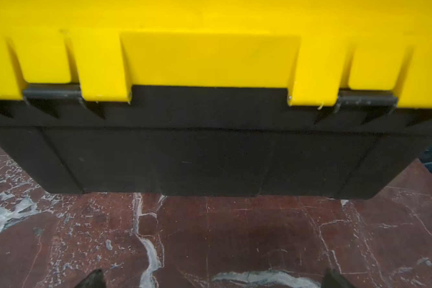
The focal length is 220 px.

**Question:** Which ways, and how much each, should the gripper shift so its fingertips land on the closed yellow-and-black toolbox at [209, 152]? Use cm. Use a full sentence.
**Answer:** Reaching the closed yellow-and-black toolbox at [209, 152] means the fingers travel 0.4cm left, 1.4cm up and 8.9cm forward.

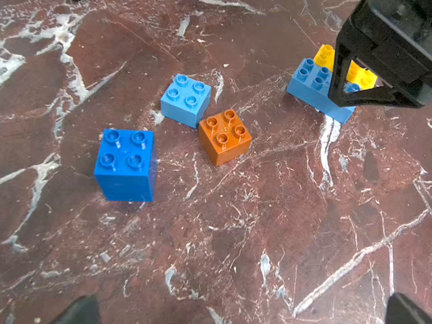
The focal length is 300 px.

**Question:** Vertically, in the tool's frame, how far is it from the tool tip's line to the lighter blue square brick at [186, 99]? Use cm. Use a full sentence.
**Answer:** In tool coordinates, the vertical delta from the gripper's pointing axis to the lighter blue square brick at [186, 99] is 0.6cm up.

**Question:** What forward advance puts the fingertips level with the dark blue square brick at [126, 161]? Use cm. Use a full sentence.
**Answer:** Looking down the gripper's axis, the fingertips are behind the dark blue square brick at [126, 161] by 9.7cm.

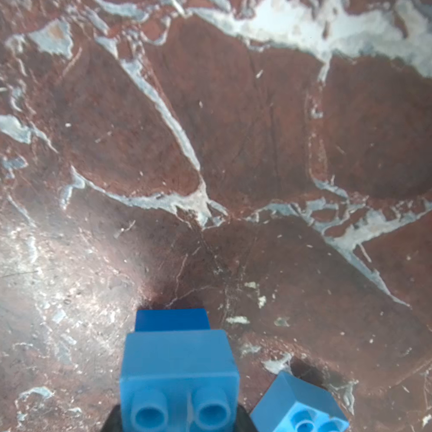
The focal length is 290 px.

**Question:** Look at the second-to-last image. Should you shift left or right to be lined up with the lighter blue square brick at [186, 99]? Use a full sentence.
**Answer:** To reach the lighter blue square brick at [186, 99], the hand has to go left.

